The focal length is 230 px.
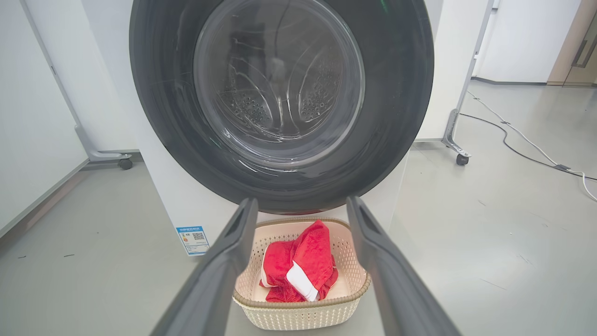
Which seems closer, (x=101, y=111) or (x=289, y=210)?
(x=289, y=210)

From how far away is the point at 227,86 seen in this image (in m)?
0.447

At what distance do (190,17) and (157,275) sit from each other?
54.4 cm

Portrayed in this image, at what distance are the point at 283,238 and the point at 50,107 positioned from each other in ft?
3.492

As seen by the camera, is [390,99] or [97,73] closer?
[390,99]

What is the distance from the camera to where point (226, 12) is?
0.363 metres

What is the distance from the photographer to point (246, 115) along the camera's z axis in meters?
0.477

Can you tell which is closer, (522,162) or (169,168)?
(169,168)

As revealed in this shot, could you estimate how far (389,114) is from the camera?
0.402 meters

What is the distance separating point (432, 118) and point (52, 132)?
164.8 centimetres

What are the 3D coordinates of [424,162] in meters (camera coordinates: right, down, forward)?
(0.647, -0.088, 1.173)

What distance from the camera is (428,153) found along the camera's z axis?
123.8 cm

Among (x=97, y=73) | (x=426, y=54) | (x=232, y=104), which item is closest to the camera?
(x=426, y=54)

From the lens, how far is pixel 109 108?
94.8 centimetres

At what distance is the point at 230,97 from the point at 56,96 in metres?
0.934

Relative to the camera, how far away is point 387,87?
1.279 ft

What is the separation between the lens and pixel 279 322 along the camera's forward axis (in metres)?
0.419

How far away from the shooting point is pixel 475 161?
3.899 feet

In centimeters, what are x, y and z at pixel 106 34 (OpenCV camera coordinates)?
(-31.5, -23.7, 35.0)

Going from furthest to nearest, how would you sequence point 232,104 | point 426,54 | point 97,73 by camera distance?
point 97,73 → point 232,104 → point 426,54

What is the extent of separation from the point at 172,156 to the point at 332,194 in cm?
32.7

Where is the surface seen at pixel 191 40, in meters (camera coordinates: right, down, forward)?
(-0.180, -0.230, 0.369)

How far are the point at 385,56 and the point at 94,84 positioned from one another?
112.4 centimetres
